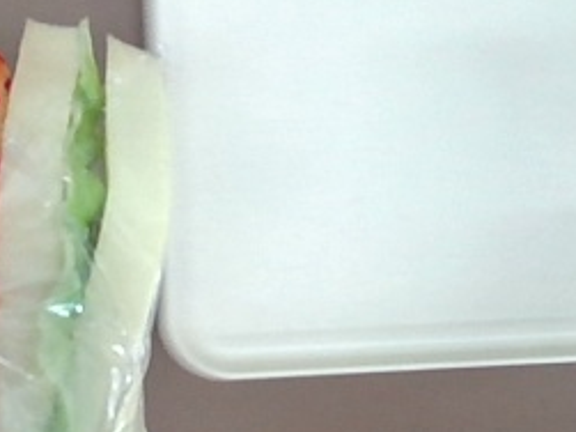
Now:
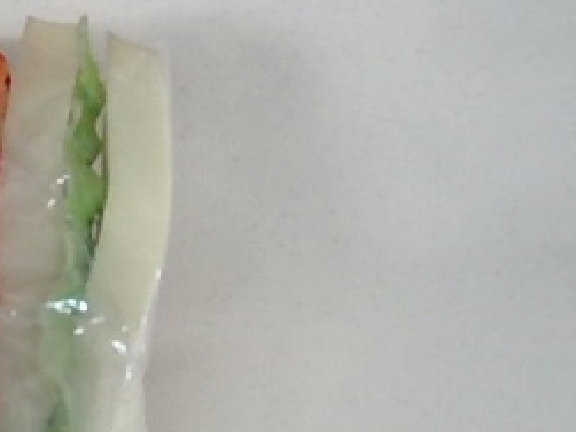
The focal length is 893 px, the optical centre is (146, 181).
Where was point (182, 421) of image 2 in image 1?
[313, 180]
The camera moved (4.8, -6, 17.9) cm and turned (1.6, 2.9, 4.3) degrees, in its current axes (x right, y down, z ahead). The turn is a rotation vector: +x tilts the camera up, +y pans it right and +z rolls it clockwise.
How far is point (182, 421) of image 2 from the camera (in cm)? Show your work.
Same point in image 1: (313, 180)
Lens distortion: small
Without the rotation = (313, 180) rotated by (-1.6, -2.9, -4.3) degrees = (267, 194)
Parallax in y = 194 - 421 = -227 px
Pixels from centre = 194 - 181 = 13 px
Depth = (focal length * move down - pixels from centre * move ahead) / parallax = (893 * (-6) - 13 * 17.9) / (-227) = (-5358 - 232.7) / (-227) = -5590.7 / (-227) = 24.6 cm
